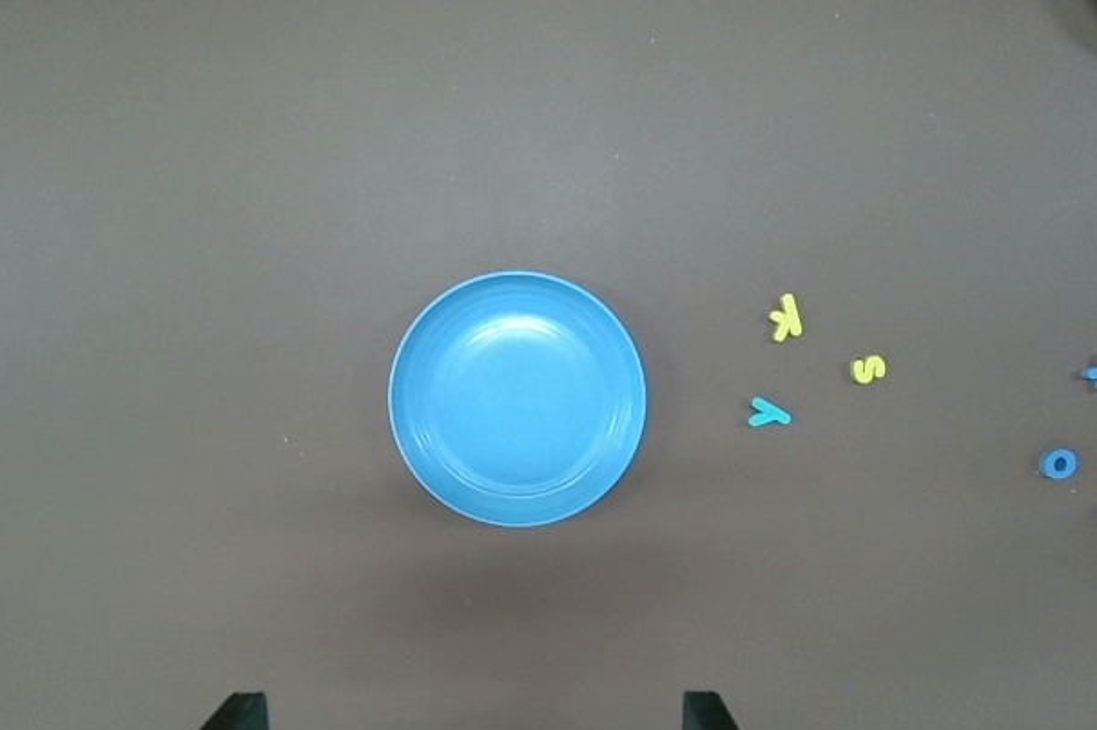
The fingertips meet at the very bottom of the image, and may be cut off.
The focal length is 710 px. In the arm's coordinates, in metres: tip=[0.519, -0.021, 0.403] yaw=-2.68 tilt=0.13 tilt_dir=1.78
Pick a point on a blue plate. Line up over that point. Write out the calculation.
Blue plate: pixel (517, 399)
Going straight down, the gripper lands at: (525, 415)
Offset right in the image ~ -0.005 m
Offset up in the image ~ 0.013 m
Image right, in the arm's axes = (cos(yaw), sin(yaw)) = (cos(-2.68), sin(-2.68)) = (-0.895, -0.445)
Image up, in the arm's axes = (-sin(yaw), cos(yaw)) = (0.445, -0.895)
Move = offset right * image right + offset up * image up = -0.005 * (-0.895, -0.445) + 0.013 * (0.445, -0.895) = (0.010, -0.009) m
Goal = tip + move = (0.519, -0.021) + (0.010, -0.009) = (0.529, -0.030) m
Distance to move = sqrt(0.010**2 + (-0.009)**2) = 0.013 m
Lined up to begin with (within 0.02 m)? 0.013 < 0.02, so yes
